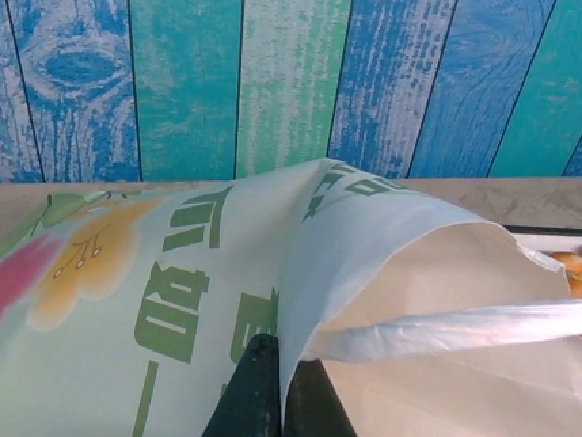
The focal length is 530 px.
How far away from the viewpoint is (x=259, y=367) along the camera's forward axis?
80 millimetres

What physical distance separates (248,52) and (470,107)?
0.770 ft

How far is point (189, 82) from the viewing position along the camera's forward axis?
18.65 inches

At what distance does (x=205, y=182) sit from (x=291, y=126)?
10.4 cm

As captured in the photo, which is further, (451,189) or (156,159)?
(451,189)

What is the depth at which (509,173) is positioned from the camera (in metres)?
0.601

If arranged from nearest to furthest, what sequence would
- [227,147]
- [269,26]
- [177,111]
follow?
[269,26], [177,111], [227,147]

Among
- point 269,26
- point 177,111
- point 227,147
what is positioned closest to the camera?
point 269,26

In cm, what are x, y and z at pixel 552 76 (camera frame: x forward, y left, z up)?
(52.7, -26.3, 14.2)

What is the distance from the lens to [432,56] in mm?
493

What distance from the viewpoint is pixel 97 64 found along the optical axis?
17.71 inches

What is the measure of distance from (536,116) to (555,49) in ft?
0.244

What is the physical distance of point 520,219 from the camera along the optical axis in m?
0.533

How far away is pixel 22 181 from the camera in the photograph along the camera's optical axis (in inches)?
20.27

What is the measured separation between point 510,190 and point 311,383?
545 mm

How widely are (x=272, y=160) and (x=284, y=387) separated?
476 millimetres

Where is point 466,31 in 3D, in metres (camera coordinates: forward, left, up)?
(0.481, -0.162, 0.172)

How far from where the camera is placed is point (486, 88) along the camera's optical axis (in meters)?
0.525

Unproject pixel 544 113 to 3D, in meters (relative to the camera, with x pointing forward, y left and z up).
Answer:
(0.555, -0.267, 0.111)

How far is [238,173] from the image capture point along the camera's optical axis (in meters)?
0.547

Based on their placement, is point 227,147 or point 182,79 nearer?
point 182,79

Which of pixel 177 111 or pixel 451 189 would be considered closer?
pixel 177 111

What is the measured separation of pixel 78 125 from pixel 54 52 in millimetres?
73
